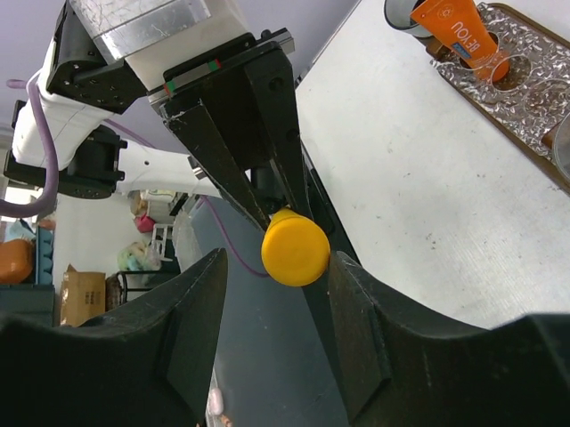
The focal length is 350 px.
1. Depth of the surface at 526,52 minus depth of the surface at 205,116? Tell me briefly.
Around 15.7 cm deeper.
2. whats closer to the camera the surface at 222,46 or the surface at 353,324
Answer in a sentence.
The surface at 353,324 is closest.
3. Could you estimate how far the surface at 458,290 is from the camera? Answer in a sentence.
The camera is 43.6 cm from the surface at 458,290.
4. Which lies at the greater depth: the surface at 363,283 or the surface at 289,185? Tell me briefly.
Probably the surface at 289,185.
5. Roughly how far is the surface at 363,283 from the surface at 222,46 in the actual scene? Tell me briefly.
13.1 cm
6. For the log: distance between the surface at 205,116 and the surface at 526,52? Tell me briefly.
Roughly 32.7 cm.
